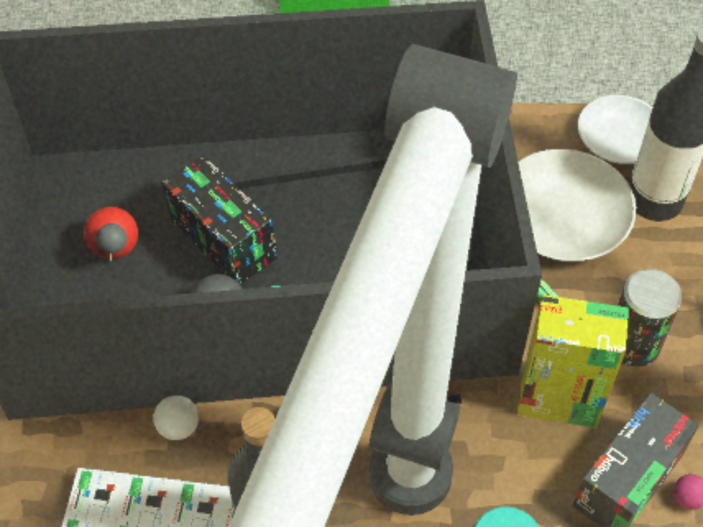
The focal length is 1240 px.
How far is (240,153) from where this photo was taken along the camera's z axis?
1.652 metres

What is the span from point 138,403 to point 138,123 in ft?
1.275

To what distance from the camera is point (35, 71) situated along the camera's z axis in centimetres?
151.9

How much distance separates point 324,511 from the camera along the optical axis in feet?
2.469

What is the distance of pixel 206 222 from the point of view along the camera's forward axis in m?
1.467

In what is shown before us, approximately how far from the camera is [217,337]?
52.33 inches

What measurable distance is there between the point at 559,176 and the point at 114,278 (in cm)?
58.7

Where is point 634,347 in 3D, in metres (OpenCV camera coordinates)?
(0.331, 0.098, 1.435)

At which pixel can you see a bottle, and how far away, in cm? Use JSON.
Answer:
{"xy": [677, 133], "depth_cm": 144.9}

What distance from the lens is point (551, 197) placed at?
5.280 feet

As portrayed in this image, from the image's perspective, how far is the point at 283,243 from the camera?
1568mm

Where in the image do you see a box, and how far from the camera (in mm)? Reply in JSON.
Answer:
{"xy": [220, 220], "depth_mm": 1468}

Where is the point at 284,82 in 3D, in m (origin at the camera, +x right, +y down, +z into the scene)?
(-0.084, -0.229, 1.577)

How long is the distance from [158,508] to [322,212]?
0.446 metres

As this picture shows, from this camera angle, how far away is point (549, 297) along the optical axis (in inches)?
51.82

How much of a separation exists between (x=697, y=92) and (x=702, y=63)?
44 mm
